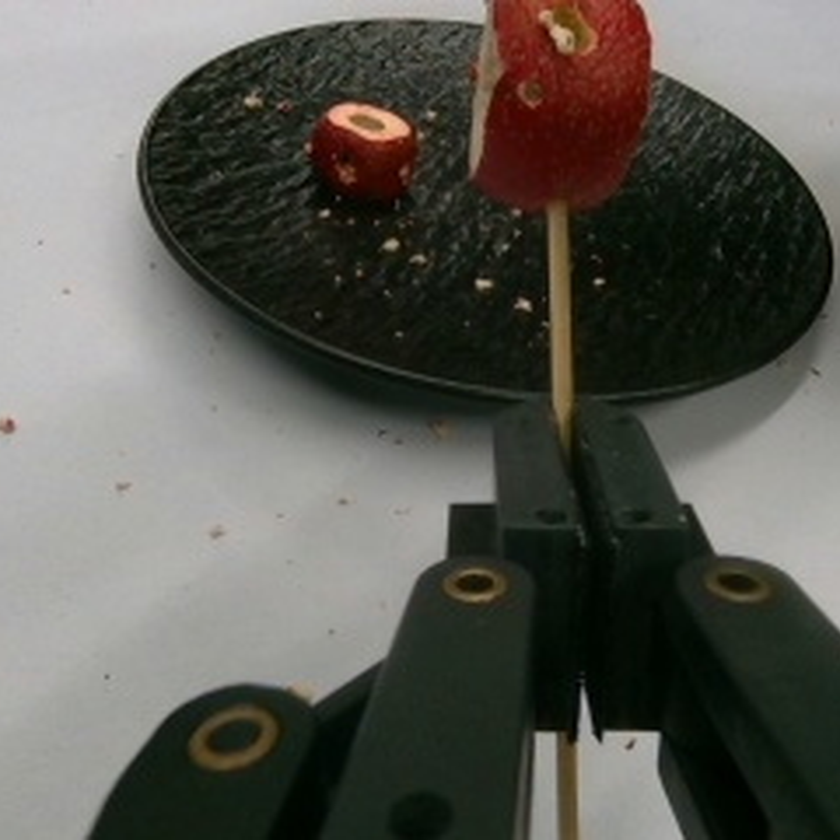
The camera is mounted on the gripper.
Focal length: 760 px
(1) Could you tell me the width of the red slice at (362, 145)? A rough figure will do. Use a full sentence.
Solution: The real-world width of the red slice at (362, 145) is close to 0.03 m.
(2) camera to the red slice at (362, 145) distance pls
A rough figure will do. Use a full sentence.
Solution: The estimated depth of the red slice at (362, 145) from the camera is 0.22 m.
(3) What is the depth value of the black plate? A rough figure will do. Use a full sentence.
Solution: The black plate lies at roughly 0.23 m from the camera.
